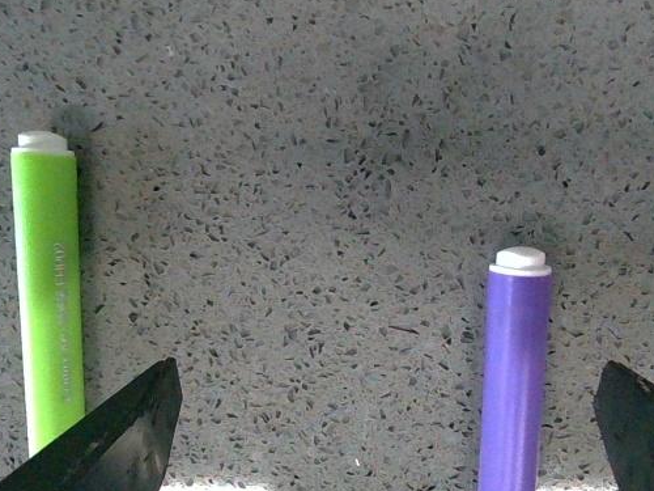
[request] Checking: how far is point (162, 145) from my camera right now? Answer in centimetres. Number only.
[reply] 15
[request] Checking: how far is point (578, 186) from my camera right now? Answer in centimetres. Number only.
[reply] 13
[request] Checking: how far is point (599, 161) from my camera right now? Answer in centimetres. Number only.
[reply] 13
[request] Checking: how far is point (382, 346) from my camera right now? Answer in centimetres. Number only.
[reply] 14
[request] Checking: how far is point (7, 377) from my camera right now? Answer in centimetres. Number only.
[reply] 16
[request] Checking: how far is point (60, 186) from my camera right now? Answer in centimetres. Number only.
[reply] 14
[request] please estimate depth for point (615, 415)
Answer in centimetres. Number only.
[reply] 9
